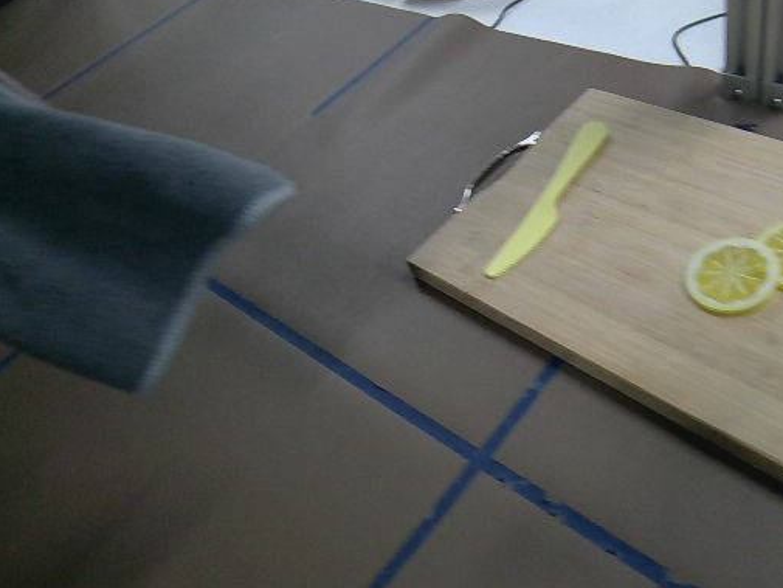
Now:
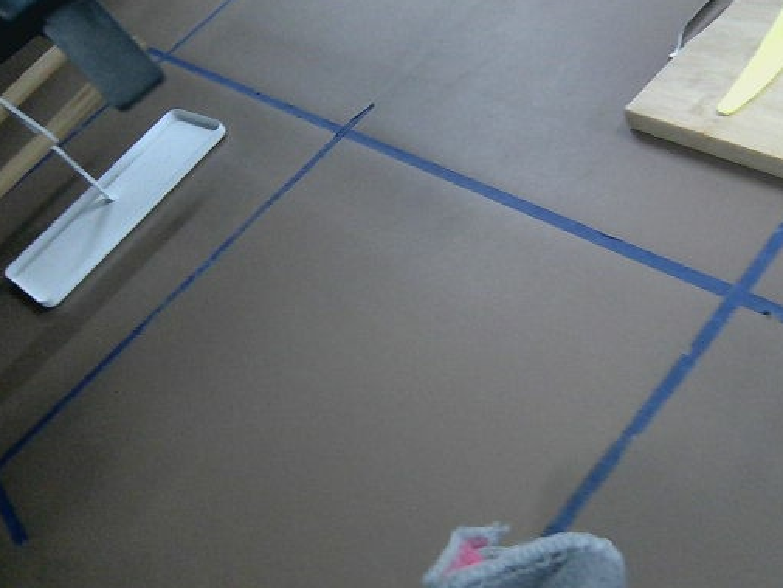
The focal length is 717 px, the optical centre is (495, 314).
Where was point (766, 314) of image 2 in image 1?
[502, 481]
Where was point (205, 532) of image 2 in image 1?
out of view
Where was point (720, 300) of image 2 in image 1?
[464, 463]
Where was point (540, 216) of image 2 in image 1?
[319, 360]
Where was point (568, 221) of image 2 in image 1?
[344, 367]
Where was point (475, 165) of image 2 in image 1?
[268, 298]
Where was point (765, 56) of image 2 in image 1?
[533, 224]
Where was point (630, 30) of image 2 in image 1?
[429, 175]
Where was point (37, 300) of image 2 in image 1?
out of view
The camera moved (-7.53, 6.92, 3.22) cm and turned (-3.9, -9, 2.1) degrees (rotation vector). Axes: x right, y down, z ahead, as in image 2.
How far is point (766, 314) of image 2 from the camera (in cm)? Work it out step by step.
In image 1: (502, 481)
Lens distortion: small
Corrected for the turn = (502, 481) rotated by (3.9, 9, -2.1) degrees = (620, 430)
Shift in x = 620 - 766 = -146 px
Pixels from centre = 620 - 495 = 125 px
Depth = (focal length × move right - pixels from centre × move ahead) / shift = (717 × (-7.53) - 125 × 3.22) / (-146) = (-5399.01 - 402.5) / (-146) = -5801.51 / (-146) = 39.7 cm
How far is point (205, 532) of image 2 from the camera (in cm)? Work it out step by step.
In image 1: out of view, so can't triangulate
Depth by eye ≈ 45.0 cm
